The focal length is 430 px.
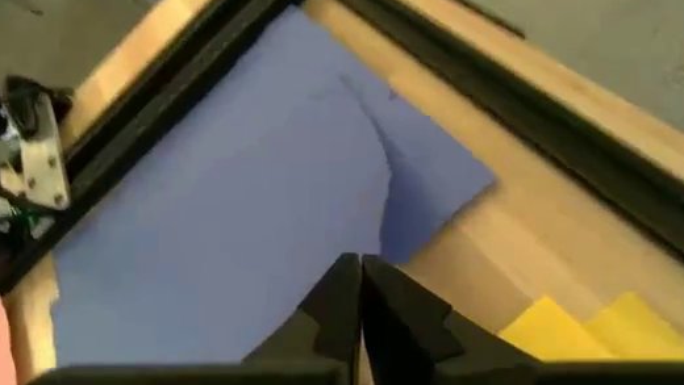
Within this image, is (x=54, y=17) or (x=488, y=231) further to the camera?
(x=54, y=17)

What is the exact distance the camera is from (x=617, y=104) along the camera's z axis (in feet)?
0.70

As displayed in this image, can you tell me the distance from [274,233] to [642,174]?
7.76 inches

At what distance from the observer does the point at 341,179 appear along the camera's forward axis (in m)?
0.27

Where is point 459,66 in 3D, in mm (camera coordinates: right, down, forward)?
(69, -74, 256)

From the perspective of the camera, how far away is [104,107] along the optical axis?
406 mm

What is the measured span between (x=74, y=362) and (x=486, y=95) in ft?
1.15

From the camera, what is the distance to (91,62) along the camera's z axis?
2.06 metres

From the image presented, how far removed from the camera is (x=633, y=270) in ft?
0.60

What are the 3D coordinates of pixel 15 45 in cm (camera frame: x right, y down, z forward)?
(-206.8, -93.2, 262.1)

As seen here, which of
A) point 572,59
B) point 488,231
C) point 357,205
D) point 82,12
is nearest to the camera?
point 488,231

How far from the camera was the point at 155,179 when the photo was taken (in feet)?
1.17

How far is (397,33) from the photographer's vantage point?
0.952ft

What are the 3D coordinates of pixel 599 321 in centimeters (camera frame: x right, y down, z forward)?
(10.9, 5.5, 18.2)

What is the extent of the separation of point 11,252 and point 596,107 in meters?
0.46

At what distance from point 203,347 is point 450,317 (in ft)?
0.77

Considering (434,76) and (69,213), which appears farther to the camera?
(69,213)

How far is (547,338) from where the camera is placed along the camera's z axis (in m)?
0.18

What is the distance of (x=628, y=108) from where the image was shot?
0.21 metres

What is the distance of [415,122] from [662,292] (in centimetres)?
14.7

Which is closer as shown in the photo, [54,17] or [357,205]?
[357,205]

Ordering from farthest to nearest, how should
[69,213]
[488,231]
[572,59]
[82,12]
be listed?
[82,12]
[572,59]
[69,213]
[488,231]
